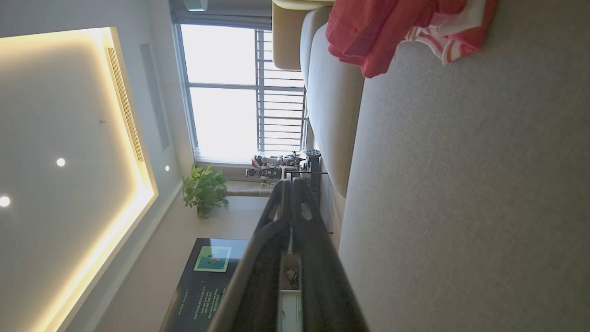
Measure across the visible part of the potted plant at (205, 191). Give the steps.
Real size ≈ 67.6 cm
Opposite edges: (205, 169), (206, 218)
Apparent size = √((206 − 205)² + (218 − 169)²) = 49 px
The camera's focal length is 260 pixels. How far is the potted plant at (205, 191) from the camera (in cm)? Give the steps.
Depth = focal length × real size / apparent size = 260 × 67.6 / 49 = 358.7 cm
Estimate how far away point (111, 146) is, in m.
2.588
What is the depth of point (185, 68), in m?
3.560
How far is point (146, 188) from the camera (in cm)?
314.2
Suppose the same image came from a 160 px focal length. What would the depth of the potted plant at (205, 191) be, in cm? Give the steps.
Depth = focal length × real size / apparent size = 160 × 67.6 / 49 = 220.7 cm
